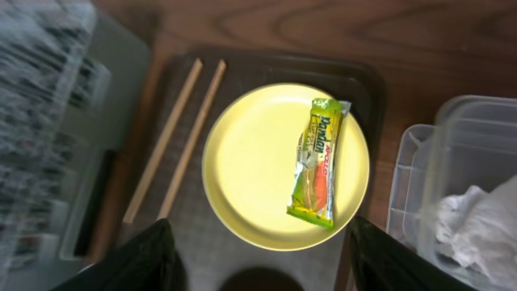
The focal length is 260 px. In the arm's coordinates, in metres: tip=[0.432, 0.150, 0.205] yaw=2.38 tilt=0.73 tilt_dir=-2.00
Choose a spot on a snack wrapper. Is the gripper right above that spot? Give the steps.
Snack wrapper: pixel (311, 204)
Where the gripper would land: (307, 222)
Offset right in the picture ≈ 0.005 m
Offset up in the picture ≈ 0.018 m
Picture right, in the arm's axes = (cos(yaw), sin(yaw)) = (cos(2.38), sin(2.38)) = (-0.724, 0.690)
Picture up, in the arm's axes = (-sin(yaw), cos(yaw)) = (-0.690, -0.724)
Move = offset right × picture right + offset up × picture up = 0.005 × (-0.724, 0.690) + 0.018 × (-0.690, -0.724) = (-0.016, -0.010) m
New position = tip + move = (0.432, 0.150) + (-0.016, -0.010) = (0.416, 0.140) m
Length of the move = √((-0.016)² + (-0.010)²) = 0.019 m
Lined up (within 0.02 m)? 0.019 < 0.02, so yes
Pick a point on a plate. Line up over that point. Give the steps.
Plate: pixel (259, 126)
Where the gripper would land: (307, 222)
Offset right in the picture ≈ -0.055 m
Offset up in the picture ≈ 0.111 m
Picture right, in the arm's axes = (cos(yaw), sin(yaw)) = (cos(2.38), sin(2.38)) = (-0.724, 0.690)
Picture up, in the arm's axes = (-sin(yaw), cos(yaw)) = (-0.690, -0.724)
Move = offset right × picture right + offset up × picture up = -0.055 × (-0.724, 0.690) + 0.111 × (-0.690, -0.724) = (-0.037, -0.118) m
New position = tip + move = (0.432, 0.150) + (-0.037, -0.118) = (0.395, 0.032) m
Length of the move = √((-0.037)² + (-0.118)²) = 0.124 m
Lined up to begin with (within 0.02 m)? 0.124 ≥ 0.02, so no
